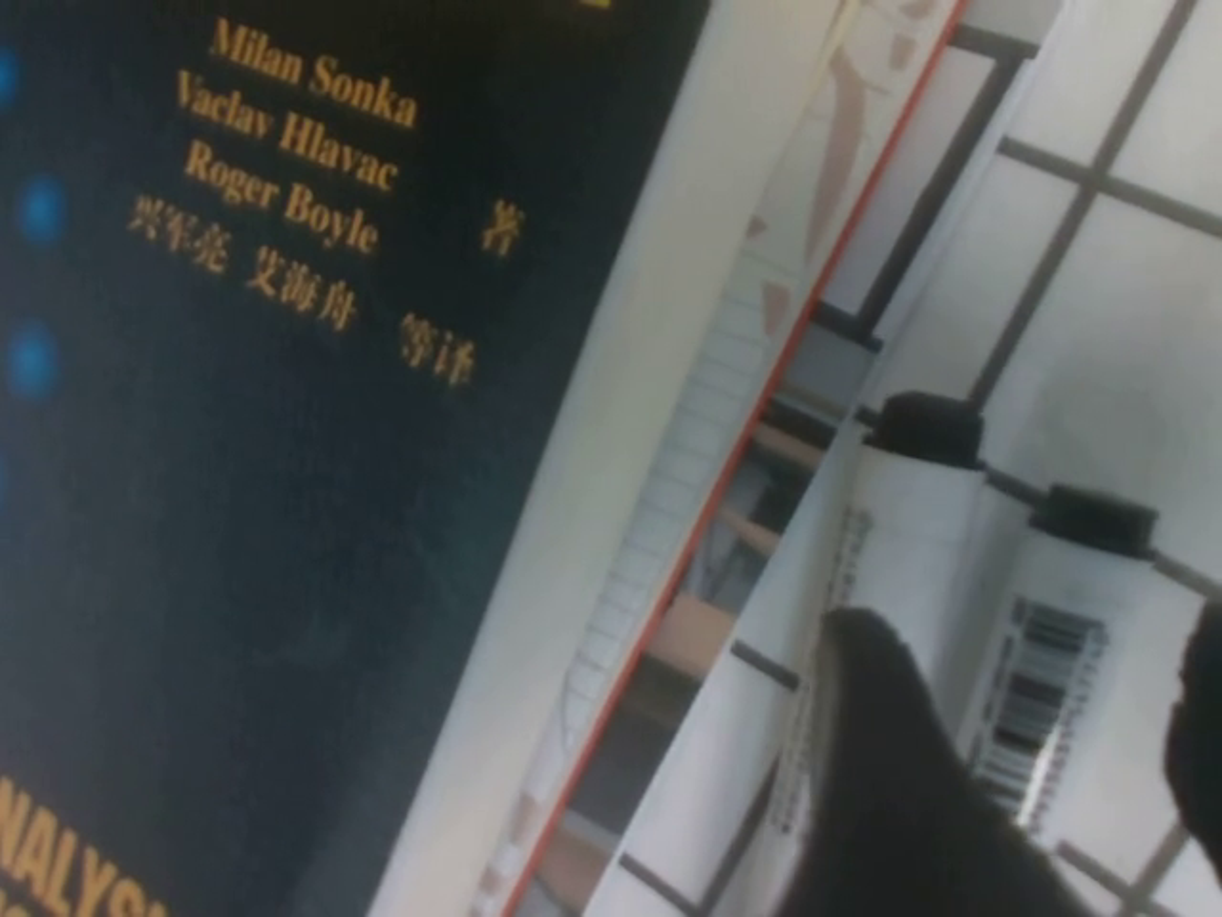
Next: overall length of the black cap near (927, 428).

1.3 cm.

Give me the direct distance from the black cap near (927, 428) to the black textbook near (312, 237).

8.1 cm.

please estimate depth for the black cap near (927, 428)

15.1 cm.

